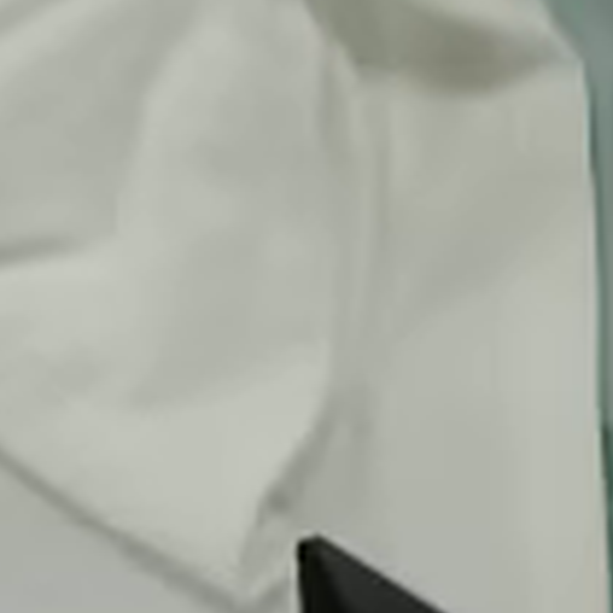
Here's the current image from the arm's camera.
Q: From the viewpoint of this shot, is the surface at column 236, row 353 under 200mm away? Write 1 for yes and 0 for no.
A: 0
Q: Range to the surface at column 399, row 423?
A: ~13.1in
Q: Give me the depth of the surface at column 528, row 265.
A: ~12.0in
